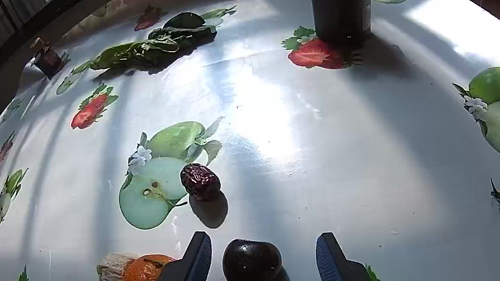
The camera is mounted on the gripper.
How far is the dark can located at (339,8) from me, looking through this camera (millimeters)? The camera is 194 mm from the dark can located at (339,8).
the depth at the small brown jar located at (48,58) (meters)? Its depth is about 0.43 m.
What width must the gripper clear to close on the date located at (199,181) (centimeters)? About 2 cm.
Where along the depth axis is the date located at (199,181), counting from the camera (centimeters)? Its depth is about 15 cm.
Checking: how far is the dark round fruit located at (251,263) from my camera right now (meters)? It's 0.11 m away.
